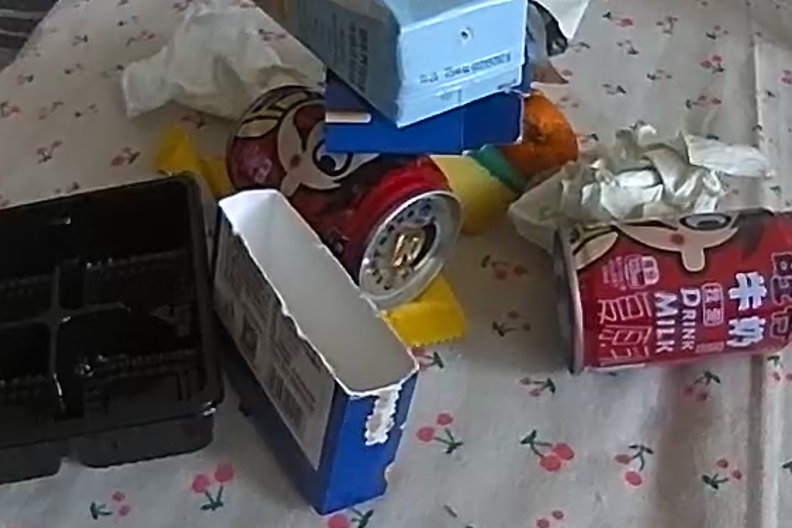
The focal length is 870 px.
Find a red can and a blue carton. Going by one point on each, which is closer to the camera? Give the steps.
Red can: at (666, 292), depth ≈ 27.5 cm
Blue carton: at (400, 19), depth ≈ 23.8 cm
Comparison: 23.8 < 27.5
Closer: blue carton
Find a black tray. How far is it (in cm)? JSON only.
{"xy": [64, 323], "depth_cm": 27.1}
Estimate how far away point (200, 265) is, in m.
0.284
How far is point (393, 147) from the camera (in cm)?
27.9
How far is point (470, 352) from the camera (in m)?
0.311
